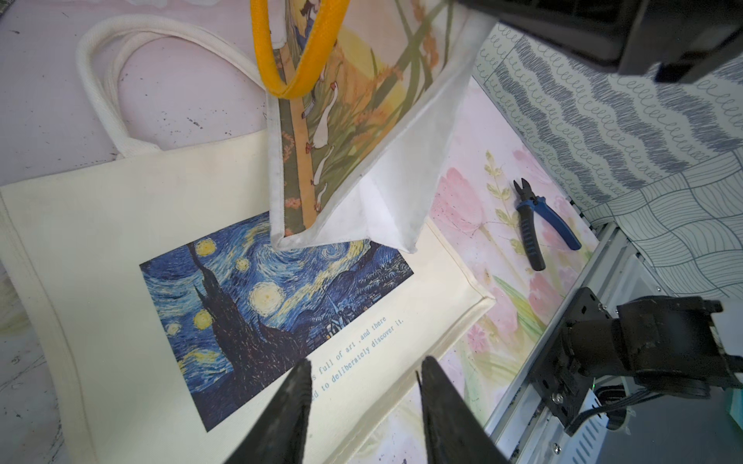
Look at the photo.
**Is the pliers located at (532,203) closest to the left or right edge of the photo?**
Right

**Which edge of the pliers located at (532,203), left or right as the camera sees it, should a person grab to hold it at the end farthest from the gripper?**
Right

